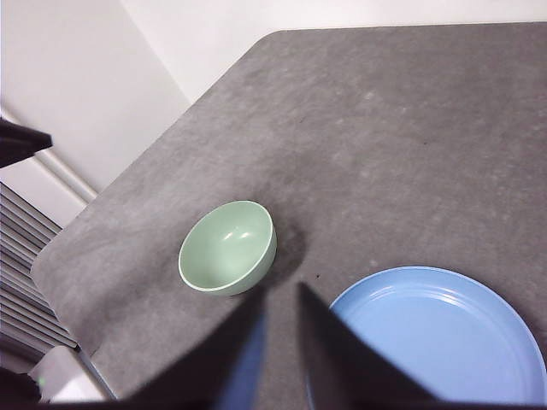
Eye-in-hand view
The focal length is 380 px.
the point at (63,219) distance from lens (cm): 142.4
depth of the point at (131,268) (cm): 61.4
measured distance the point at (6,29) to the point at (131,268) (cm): 90.7
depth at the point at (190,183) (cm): 70.0
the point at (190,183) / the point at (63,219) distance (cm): 96.5
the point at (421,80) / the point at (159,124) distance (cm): 109.8
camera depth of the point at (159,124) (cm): 147.5
